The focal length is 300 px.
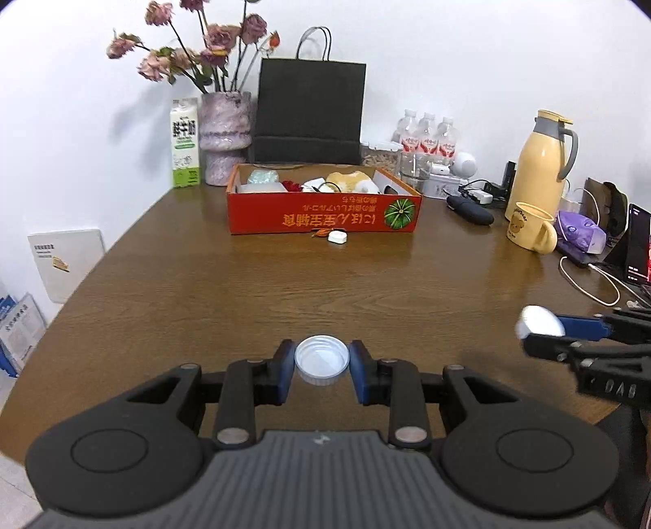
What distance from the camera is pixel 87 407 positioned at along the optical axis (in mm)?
180

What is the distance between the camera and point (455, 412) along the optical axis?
0.243 ft

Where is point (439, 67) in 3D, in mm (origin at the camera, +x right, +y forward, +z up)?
(330, 673, 580)

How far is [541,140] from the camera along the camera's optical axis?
0.53 m

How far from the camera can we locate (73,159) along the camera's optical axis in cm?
67.9

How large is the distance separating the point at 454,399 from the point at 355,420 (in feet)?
0.51

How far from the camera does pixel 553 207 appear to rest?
1.878 ft

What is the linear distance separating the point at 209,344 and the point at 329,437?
0.24 m

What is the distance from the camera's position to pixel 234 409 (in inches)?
2.74

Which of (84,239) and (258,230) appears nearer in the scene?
(258,230)

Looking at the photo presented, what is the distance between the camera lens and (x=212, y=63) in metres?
0.49

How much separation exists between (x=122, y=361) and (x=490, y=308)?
0.42 metres

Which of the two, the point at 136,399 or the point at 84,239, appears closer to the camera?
the point at 136,399

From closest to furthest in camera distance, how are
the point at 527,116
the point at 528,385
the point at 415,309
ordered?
the point at 528,385 → the point at 415,309 → the point at 527,116

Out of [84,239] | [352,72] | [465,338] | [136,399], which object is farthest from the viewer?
[84,239]

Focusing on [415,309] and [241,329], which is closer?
[241,329]

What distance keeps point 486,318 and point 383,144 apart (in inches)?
20.56

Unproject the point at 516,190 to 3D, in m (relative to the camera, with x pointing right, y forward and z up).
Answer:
(0.480, 0.628, 0.202)

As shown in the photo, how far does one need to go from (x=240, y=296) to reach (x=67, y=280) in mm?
1064

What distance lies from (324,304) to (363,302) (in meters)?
0.05

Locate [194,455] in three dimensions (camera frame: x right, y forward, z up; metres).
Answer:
(-0.026, 0.049, -0.037)

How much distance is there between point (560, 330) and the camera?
174 millimetres

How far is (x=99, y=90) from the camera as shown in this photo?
0.59m
